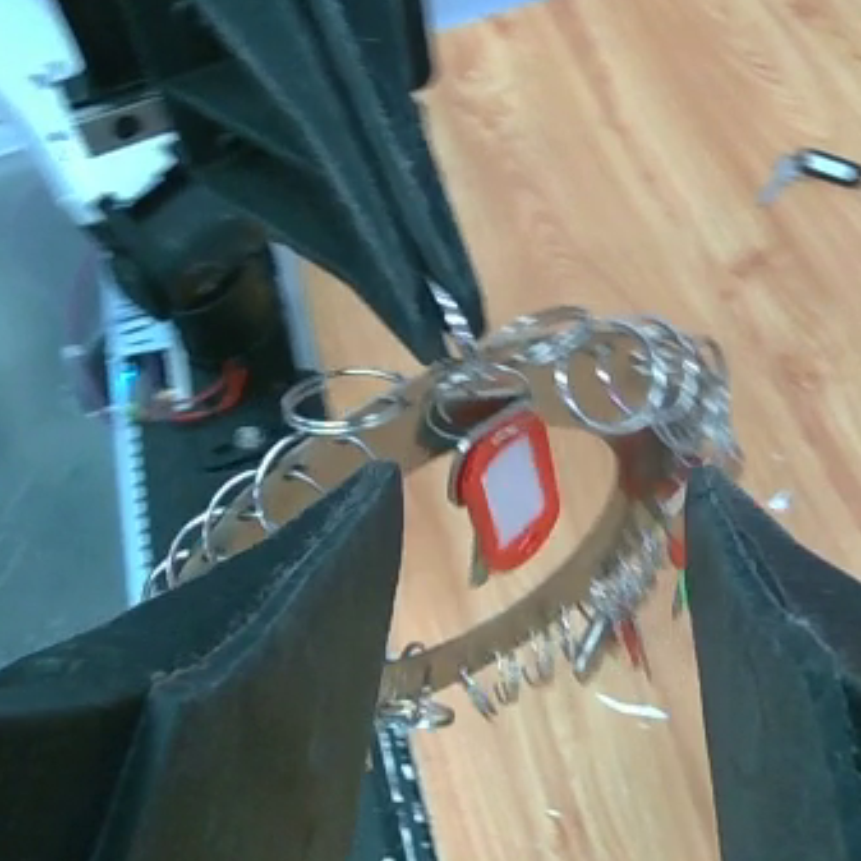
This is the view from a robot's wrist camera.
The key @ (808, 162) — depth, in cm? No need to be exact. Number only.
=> 68
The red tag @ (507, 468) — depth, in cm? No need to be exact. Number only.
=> 18
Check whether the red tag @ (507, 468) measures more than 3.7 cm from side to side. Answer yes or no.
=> No
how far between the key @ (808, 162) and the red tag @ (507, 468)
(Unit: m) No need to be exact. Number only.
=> 0.55
